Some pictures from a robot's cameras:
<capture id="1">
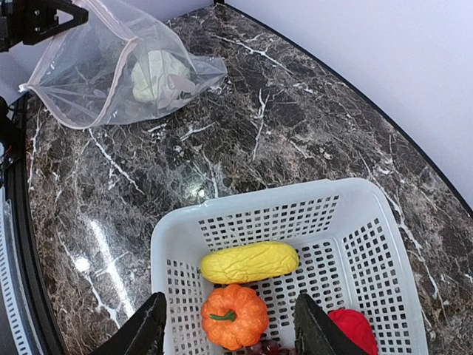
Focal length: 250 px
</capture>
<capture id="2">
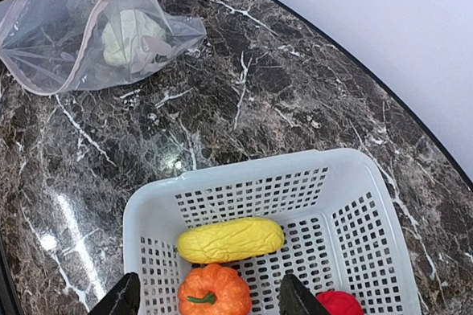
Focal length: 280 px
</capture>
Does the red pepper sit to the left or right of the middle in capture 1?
Right
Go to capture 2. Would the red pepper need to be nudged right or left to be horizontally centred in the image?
Left
